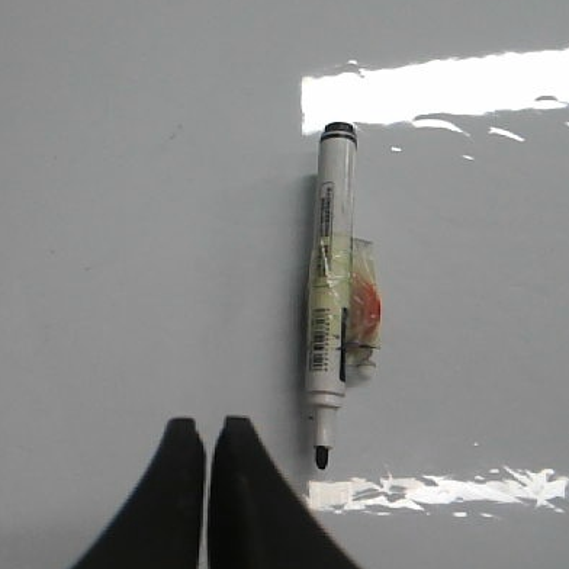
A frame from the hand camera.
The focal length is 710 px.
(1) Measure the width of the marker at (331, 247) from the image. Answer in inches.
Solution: 0.6 inches
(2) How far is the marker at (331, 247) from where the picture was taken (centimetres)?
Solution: 27.0 centimetres
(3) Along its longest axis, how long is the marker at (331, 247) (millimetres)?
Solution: 133 millimetres
